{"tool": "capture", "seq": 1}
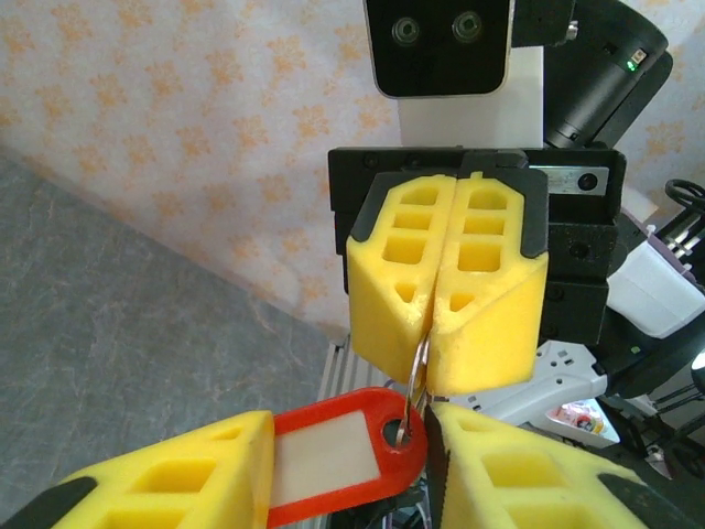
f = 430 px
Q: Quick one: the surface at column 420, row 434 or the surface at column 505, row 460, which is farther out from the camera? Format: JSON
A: {"result": "surface at column 420, row 434"}
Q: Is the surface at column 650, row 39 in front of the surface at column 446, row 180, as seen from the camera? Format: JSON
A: {"result": false}
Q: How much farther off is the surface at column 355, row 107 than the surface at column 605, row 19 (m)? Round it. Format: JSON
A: {"result_m": 0.44}
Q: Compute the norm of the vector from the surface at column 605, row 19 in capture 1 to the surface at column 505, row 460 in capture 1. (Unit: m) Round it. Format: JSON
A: {"result_m": 0.19}
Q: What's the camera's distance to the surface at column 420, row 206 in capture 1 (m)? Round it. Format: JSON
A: {"result_m": 0.12}
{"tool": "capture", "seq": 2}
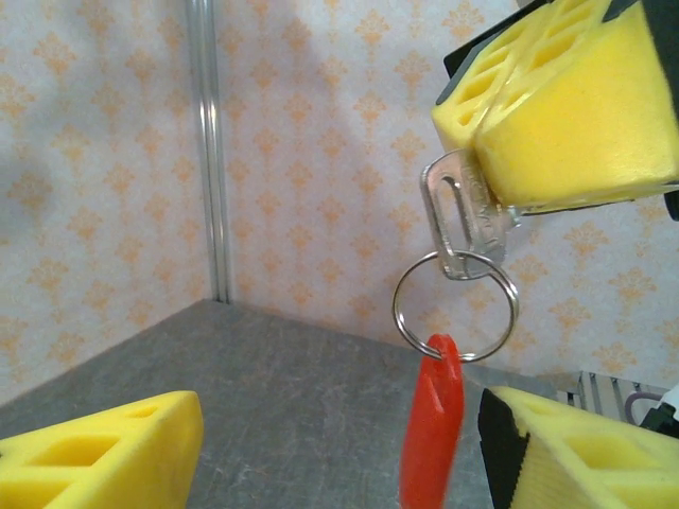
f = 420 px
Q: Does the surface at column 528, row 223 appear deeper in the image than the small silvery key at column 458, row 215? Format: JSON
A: {"result": true}
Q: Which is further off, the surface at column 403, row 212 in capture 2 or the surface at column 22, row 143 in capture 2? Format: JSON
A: {"result": "surface at column 403, row 212 in capture 2"}
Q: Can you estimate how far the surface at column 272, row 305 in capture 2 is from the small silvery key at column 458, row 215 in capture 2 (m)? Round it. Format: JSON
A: {"result_m": 0.87}
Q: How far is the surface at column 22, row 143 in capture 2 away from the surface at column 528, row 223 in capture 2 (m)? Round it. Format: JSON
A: {"result_m": 0.74}
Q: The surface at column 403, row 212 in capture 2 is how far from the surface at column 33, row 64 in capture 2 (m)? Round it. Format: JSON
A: {"result_m": 0.59}
